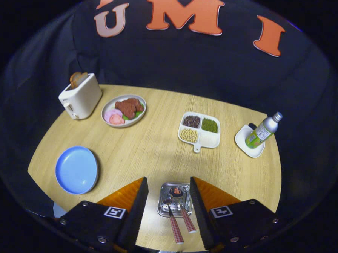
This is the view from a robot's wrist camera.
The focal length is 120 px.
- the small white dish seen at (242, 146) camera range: 39.2 centimetres
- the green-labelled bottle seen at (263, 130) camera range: 30.5 centimetres
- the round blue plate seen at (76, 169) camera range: 32.1 centimetres
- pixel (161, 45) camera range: 48.9 centimetres
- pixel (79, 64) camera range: 69.7 centimetres
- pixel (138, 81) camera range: 73.3 centimetres
